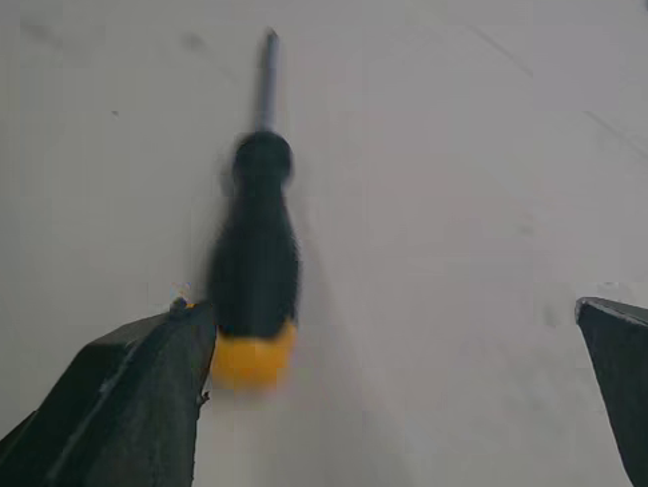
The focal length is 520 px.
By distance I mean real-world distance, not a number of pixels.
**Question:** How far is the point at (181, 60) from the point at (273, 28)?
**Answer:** Straight line: 4.7 cm.

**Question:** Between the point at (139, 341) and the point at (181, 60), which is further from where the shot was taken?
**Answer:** Farther: the point at (181, 60)

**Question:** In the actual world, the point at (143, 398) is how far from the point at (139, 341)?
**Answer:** My estimate is 0.9 cm.

